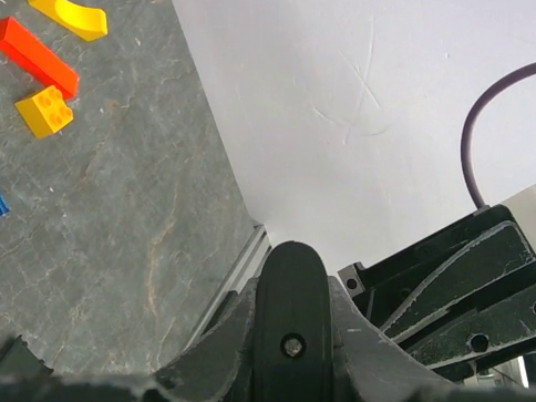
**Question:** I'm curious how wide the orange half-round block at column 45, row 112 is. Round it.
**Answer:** 3 centimeters

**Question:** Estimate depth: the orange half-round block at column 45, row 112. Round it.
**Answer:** 38 centimeters

